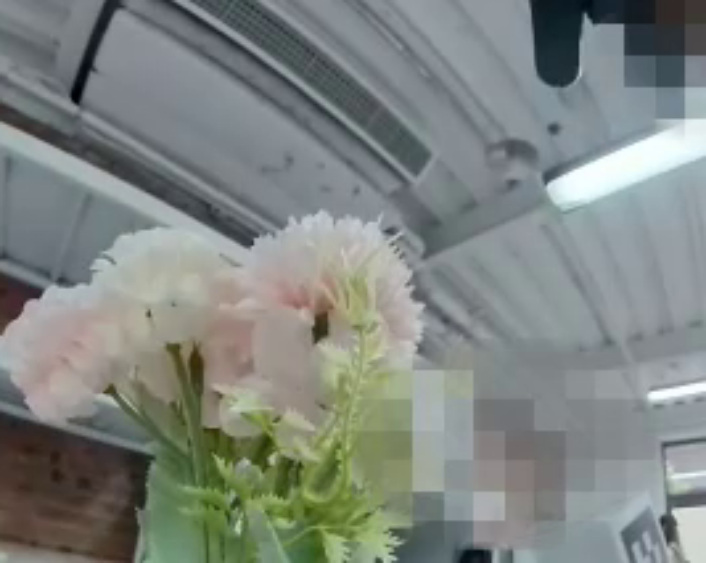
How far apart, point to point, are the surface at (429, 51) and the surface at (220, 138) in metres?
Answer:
0.85 meters.
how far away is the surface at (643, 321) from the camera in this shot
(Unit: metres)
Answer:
2.79 meters.
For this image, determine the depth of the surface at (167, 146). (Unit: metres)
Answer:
1.52 meters.
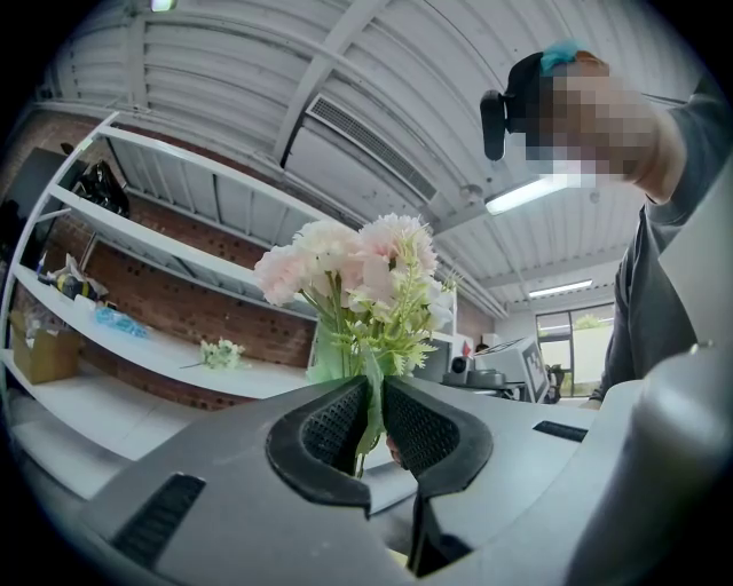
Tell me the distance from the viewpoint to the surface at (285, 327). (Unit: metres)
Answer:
1.20 meters.
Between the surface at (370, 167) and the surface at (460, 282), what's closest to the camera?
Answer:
The surface at (370, 167).
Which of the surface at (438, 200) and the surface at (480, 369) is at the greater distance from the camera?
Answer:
The surface at (438, 200).
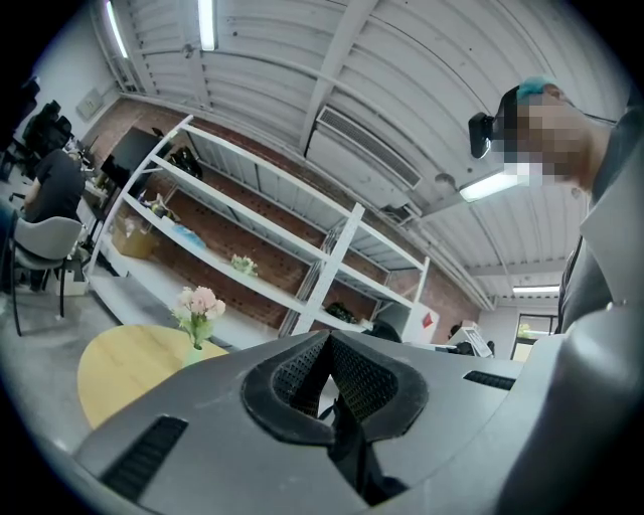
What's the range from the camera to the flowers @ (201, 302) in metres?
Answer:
0.33 meters.
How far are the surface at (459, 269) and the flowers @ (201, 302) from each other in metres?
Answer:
3.18 meters.
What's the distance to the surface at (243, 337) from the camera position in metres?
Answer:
1.01 meters.
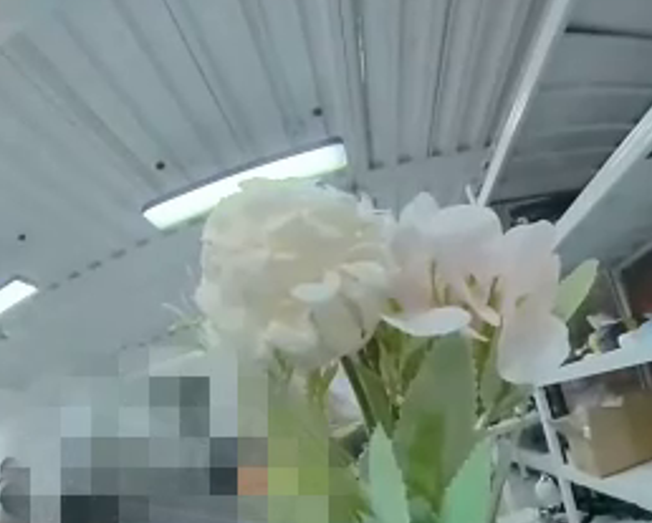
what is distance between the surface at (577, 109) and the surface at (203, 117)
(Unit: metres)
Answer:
1.90 meters.
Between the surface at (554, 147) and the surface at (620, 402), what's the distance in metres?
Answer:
1.00 meters.
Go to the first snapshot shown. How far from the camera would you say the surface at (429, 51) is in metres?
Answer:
1.54 meters.
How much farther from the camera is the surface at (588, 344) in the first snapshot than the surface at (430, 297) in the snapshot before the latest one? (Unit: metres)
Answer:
0.79 meters.
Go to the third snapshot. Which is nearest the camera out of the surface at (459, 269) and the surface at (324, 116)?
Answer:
The surface at (324, 116).
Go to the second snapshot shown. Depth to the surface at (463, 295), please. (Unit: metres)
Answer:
3.15 meters.
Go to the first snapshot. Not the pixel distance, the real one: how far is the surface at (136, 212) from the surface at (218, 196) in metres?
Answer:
0.87 meters.
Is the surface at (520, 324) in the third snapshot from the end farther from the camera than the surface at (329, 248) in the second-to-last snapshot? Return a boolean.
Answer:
True
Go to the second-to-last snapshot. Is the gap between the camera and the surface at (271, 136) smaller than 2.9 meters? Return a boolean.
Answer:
True
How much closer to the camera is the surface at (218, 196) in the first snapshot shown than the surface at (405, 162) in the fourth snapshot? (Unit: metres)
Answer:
1.40 meters.
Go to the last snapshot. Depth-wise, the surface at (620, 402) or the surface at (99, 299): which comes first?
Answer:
The surface at (620, 402).
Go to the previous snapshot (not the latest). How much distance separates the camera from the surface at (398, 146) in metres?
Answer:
1.36 meters.
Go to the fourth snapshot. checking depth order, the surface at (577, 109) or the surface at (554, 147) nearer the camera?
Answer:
The surface at (577, 109).
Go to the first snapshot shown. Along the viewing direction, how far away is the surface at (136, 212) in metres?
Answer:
0.80 meters.
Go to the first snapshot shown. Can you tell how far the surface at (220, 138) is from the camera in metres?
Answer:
1.51 meters.
